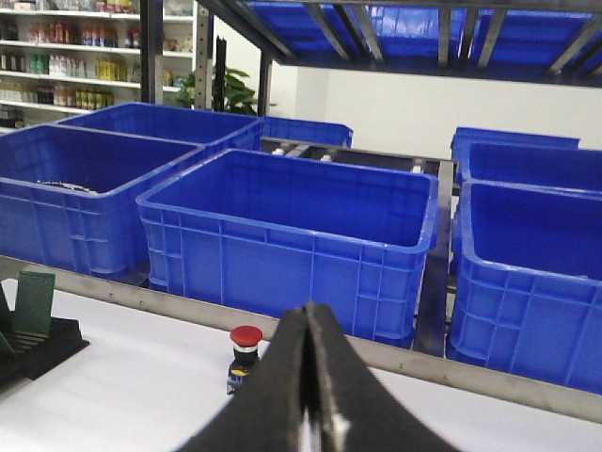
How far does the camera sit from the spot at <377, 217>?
Close to 33.7 inches.
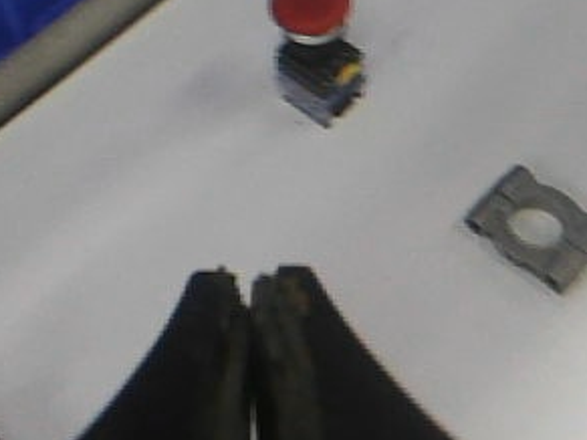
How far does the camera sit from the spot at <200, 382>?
Close to 3.4 inches.
